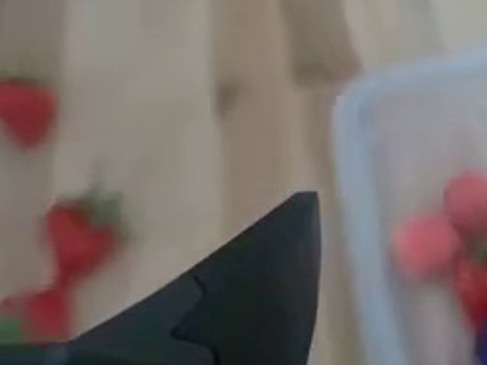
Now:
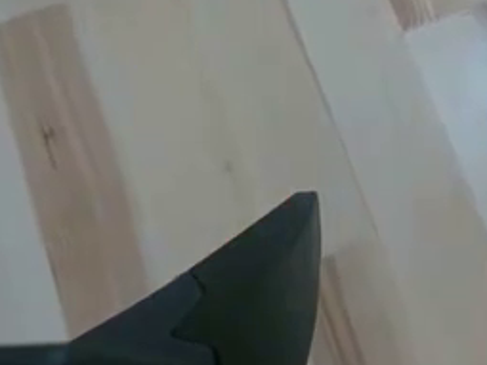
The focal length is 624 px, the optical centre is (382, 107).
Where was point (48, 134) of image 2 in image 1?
out of view
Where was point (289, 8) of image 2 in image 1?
out of view
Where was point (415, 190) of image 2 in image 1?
out of view
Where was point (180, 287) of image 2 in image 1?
on the gripper
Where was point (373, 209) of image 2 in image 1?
out of view
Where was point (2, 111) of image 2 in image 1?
out of view
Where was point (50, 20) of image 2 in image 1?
out of view
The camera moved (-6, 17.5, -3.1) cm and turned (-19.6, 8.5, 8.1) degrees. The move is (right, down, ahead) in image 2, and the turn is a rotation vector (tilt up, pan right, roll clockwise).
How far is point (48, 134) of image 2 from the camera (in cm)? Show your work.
In image 1: out of view, so can't triangulate
Depth ≈ 27.0 cm
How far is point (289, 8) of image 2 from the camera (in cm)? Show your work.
In image 1: out of view, so can't triangulate
Depth ≈ 28.5 cm
